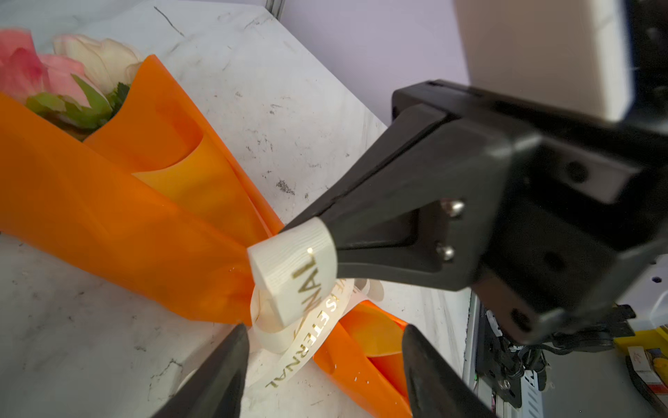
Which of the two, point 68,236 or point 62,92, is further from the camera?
Point 62,92.
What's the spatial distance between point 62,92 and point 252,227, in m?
About 0.181m.
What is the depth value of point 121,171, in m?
About 0.148m.
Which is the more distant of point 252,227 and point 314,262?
Point 252,227.
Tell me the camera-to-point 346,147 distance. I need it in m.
About 0.440m.
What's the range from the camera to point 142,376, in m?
About 0.171m.
